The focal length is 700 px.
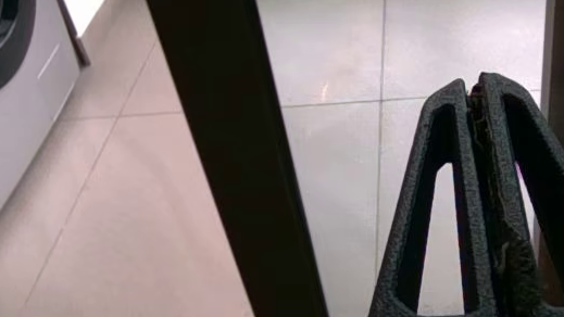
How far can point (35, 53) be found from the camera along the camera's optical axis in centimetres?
170.0

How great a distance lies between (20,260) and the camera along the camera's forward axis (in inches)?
58.42

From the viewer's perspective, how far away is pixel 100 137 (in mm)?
1753

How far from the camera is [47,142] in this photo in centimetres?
178.3

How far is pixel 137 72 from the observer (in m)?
1.956

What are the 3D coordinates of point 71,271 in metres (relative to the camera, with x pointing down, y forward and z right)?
(0.212, 1.434, -0.387)

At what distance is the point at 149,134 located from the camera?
5.683 feet

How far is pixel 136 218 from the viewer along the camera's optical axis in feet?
4.950

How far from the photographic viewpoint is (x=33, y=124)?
5.493ft

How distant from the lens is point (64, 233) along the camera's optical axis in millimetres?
1519
